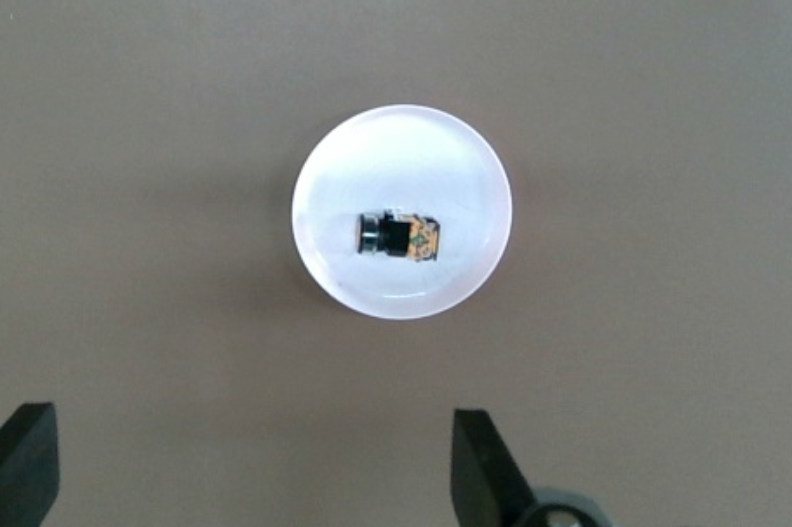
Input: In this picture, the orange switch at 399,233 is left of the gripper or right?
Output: Right.
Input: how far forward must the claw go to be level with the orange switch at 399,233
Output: 16.2 in.
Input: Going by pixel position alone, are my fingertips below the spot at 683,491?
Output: No.
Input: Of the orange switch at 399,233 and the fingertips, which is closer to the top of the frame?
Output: The orange switch at 399,233.
